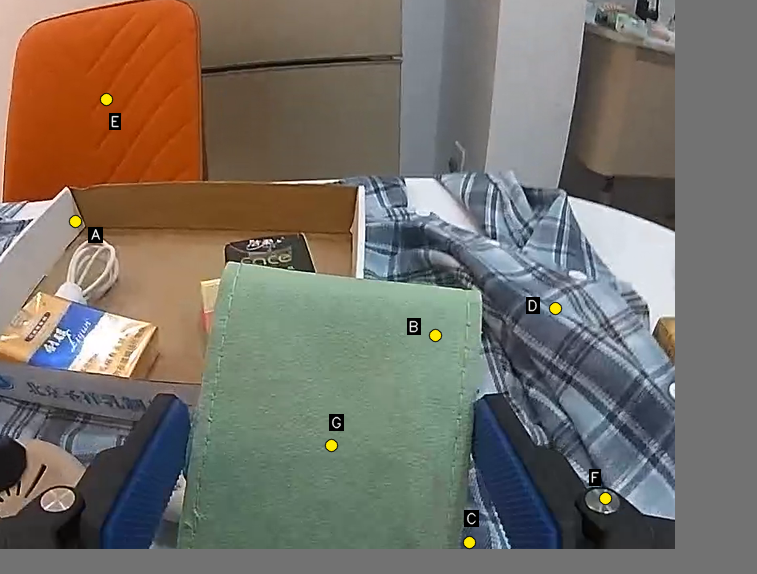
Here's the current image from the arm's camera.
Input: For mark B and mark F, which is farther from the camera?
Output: That's mark B.
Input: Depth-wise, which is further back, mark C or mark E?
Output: I think mark E.
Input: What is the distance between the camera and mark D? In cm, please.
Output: Somewhere near 25.1 cm.
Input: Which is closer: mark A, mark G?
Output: It looks like mark G is nearer.
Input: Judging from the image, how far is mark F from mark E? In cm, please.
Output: Somewhere around 69.0 cm.
